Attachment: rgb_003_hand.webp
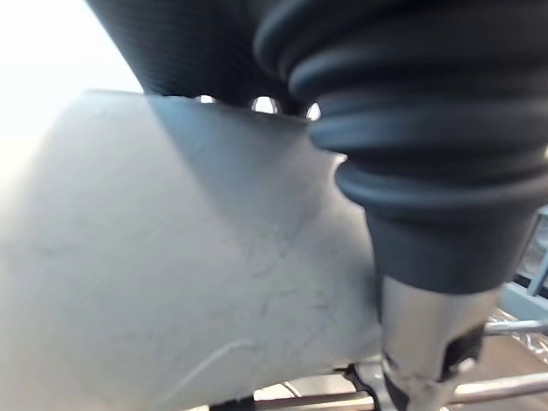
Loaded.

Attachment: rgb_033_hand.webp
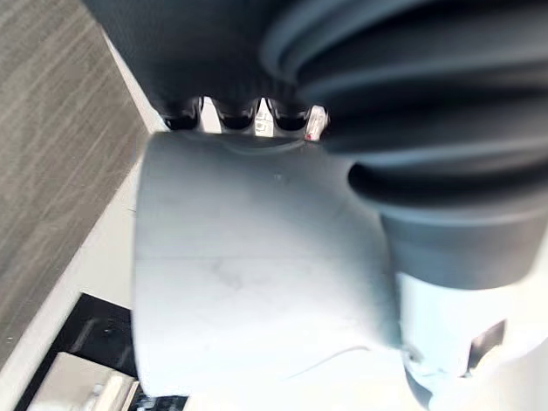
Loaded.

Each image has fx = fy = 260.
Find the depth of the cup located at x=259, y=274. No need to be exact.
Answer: 8 centimeters.
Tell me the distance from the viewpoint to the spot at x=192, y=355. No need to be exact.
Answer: 8 centimeters.
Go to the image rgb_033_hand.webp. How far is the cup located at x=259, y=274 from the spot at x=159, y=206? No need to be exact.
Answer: 4 centimeters.
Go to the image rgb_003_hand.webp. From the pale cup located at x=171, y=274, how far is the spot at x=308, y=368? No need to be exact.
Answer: 5 centimeters.
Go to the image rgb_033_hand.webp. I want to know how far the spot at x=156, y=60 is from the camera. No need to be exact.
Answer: 7 centimeters.
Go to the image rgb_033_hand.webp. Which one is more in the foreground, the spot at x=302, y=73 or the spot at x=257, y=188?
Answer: The spot at x=302, y=73.
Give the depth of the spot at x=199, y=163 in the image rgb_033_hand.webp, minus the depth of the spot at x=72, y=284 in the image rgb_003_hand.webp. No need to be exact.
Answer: 2 centimeters.
